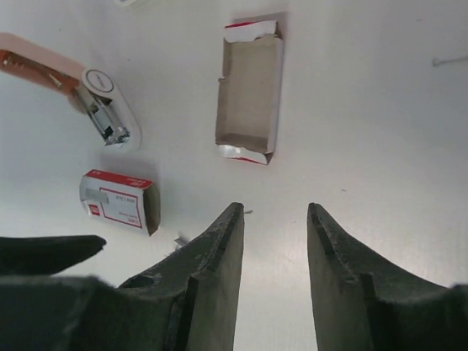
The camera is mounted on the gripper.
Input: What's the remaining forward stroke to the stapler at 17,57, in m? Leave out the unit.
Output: 0.122
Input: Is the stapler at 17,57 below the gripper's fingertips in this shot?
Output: no
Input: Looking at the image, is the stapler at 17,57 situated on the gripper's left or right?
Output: left
